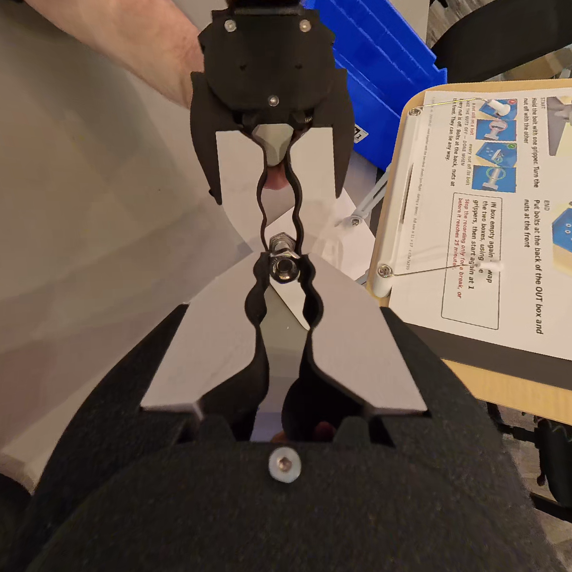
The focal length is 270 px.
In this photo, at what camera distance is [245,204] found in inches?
6.15

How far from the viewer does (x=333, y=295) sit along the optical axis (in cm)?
9.8

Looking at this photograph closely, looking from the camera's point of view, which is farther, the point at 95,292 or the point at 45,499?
the point at 95,292

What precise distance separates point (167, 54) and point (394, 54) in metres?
0.49

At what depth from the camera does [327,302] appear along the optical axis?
9.5 cm

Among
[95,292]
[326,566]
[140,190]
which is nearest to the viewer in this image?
[326,566]

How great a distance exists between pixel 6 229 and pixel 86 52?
21.2cm

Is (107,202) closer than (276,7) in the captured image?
No

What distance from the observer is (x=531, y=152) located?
0.26 meters

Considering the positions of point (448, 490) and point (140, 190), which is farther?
point (140, 190)

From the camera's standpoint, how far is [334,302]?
95mm

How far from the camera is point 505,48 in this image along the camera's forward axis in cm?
91.6

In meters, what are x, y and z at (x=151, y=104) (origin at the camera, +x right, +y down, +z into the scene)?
(-0.160, -0.216, 0.312)

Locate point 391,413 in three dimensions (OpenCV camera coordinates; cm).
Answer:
(2.4, 2.9, 6.3)

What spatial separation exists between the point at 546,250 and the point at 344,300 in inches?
9.08

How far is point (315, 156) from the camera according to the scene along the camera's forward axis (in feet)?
0.51

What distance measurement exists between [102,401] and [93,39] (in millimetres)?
296

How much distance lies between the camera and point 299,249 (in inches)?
6.41

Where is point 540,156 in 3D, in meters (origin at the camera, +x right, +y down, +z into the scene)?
(0.240, -0.122, 0.252)

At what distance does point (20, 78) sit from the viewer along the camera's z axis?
251mm

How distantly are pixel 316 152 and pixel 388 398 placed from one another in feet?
0.46

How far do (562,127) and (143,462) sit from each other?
0.41 metres

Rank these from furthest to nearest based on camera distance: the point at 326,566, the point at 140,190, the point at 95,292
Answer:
the point at 140,190 > the point at 95,292 > the point at 326,566
